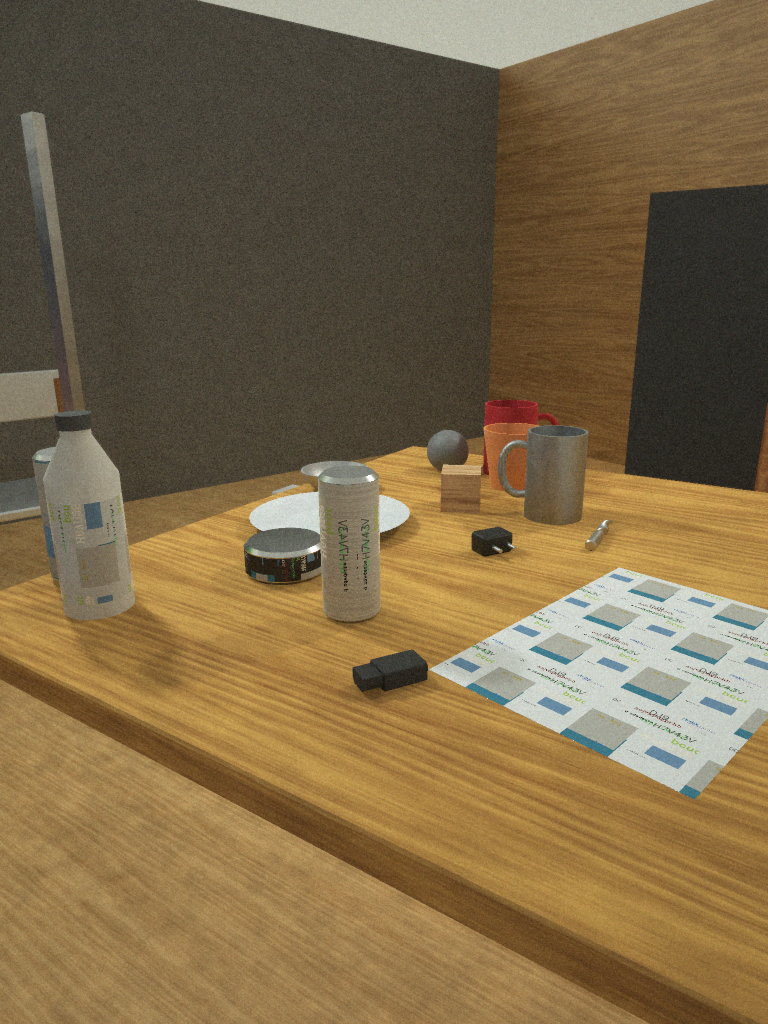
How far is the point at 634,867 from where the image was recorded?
14.64 inches

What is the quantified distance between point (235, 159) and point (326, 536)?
152.83 inches

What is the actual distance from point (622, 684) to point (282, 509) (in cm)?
52.0

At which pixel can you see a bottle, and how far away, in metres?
[87, 523], 0.629 metres

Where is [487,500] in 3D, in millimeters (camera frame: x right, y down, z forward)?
(144, -16, 998)

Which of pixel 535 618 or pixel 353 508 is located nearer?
pixel 353 508

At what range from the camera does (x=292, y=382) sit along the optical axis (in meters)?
4.44

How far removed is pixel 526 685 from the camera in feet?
1.77

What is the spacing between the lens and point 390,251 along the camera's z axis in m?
4.64

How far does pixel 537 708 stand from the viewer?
0.51 m

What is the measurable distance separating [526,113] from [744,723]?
5.10 metres

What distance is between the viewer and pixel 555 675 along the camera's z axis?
1.815ft

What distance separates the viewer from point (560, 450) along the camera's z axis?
0.87 metres

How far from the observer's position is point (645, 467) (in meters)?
2.51

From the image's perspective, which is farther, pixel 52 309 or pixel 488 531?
pixel 52 309

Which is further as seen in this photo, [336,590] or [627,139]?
[627,139]

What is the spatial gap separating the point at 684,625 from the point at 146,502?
369.6cm

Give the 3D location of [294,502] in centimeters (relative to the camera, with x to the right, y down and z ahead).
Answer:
(-11.9, -1.3, 95.9)
